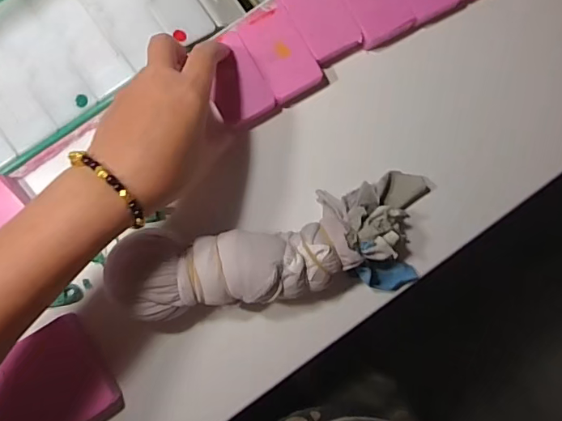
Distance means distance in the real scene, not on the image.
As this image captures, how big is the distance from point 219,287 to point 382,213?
13.3 centimetres

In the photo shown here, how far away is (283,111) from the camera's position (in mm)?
397

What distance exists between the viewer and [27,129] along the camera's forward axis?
38.2cm

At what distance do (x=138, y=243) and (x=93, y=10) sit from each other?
19.9 centimetres

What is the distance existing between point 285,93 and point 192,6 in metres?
0.110

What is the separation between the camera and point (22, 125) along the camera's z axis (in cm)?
38.2

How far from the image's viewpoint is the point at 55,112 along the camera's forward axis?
38.4 cm

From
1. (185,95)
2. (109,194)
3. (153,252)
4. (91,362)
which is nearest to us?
(109,194)

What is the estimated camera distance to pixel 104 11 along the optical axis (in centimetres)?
38.9

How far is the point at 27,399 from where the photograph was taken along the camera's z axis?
364 millimetres

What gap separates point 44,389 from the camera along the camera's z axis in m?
0.367

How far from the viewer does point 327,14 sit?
0.387m

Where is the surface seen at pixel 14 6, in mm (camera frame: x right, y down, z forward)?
(-217, -166, 390)

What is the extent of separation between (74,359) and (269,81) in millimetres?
266

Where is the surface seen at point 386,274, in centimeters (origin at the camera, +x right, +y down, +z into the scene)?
(8.5, 5.1, 38.6)

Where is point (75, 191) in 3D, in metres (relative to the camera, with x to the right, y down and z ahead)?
(-0.115, -0.011, 0.268)

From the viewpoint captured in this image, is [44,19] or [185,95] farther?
[44,19]

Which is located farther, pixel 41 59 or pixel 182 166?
pixel 41 59

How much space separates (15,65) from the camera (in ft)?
1.260

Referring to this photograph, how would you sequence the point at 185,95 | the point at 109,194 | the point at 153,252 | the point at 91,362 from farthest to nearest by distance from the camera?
1. the point at 91,362
2. the point at 153,252
3. the point at 185,95
4. the point at 109,194

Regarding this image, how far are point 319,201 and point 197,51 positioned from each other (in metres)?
0.146

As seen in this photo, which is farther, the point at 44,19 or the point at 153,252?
the point at 44,19

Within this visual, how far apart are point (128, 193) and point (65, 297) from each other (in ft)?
0.499
